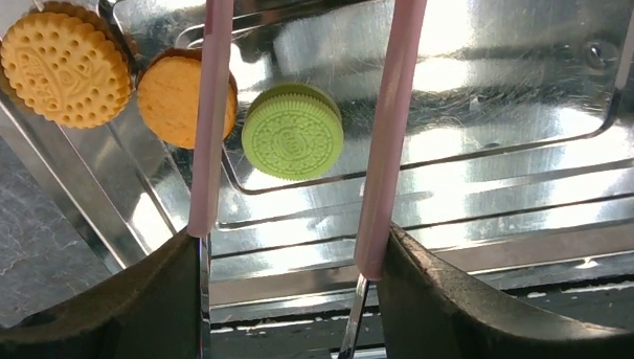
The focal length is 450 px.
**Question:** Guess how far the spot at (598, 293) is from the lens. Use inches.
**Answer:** The spot at (598, 293) sits about 11.7 in away.

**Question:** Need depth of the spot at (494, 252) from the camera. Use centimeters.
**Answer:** The camera is 26.3 cm from the spot at (494, 252).

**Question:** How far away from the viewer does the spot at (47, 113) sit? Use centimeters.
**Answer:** Its depth is about 18.1 cm.

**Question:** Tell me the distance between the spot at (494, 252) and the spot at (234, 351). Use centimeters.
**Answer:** That's roughly 19.5 cm.

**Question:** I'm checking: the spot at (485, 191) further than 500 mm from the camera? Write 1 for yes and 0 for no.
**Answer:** 0

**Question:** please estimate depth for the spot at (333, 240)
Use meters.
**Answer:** The camera is 0.255 m from the spot at (333, 240).

